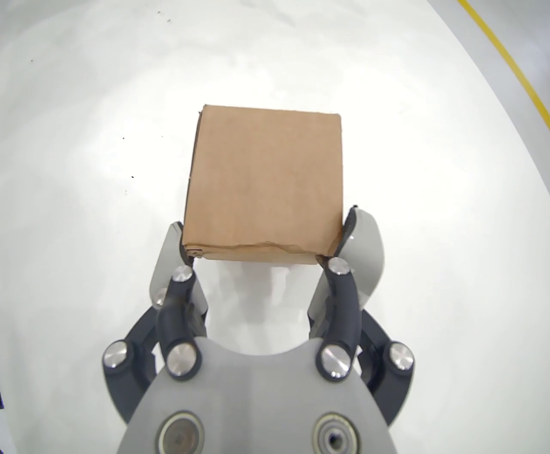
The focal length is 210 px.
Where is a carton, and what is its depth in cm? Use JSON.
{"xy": [266, 180], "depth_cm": 9.8}
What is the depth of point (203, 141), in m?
0.102
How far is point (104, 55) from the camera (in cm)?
21.8
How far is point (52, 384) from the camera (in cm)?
15.4
